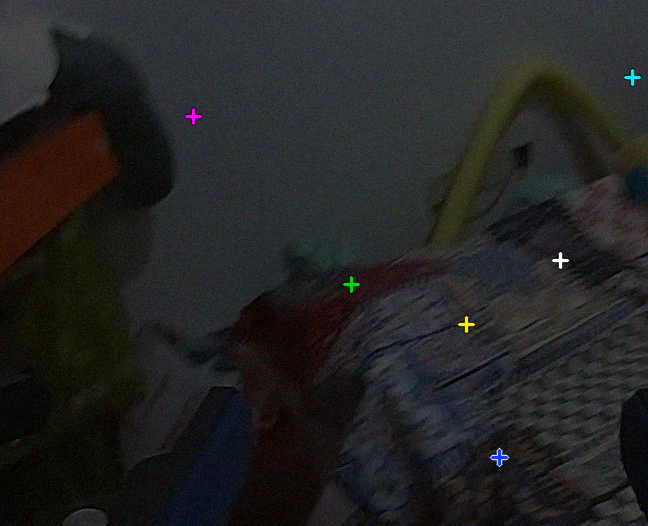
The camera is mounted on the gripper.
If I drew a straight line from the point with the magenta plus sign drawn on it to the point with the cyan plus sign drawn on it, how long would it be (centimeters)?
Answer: The distance of the point with the magenta plus sign drawn on it from the point with the cyan plus sign drawn on it is about 124.7 centimetres.
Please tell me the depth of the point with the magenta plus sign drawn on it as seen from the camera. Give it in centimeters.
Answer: From where the picture was taken, the point with the magenta plus sign drawn on it is about 119.6 centimetres away.
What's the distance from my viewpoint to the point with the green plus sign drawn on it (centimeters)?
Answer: In this image, the depth of the point with the green plus sign drawn on it is roughly 69.0 centimetres.
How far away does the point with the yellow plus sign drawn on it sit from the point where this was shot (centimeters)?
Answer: The depth at the point with the yellow plus sign drawn on it is 60.9 centimetres.
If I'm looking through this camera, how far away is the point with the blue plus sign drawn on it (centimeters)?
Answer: The range from the camera to the point with the blue plus sign drawn on it is 48.8 centimetres.
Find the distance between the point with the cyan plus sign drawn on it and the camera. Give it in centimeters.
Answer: Looking through the camera, the point with the cyan plus sign drawn on it is about 158.8 centimetres away.
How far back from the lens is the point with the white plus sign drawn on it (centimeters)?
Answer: From the lens, the point with the white plus sign drawn on it is about 73.2 centimetres away.
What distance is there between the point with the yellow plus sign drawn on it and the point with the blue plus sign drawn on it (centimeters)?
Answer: The distance separating the point with the yellow plus sign drawn on it and the point with the blue plus sign drawn on it is roughly 15.9 centimetres.
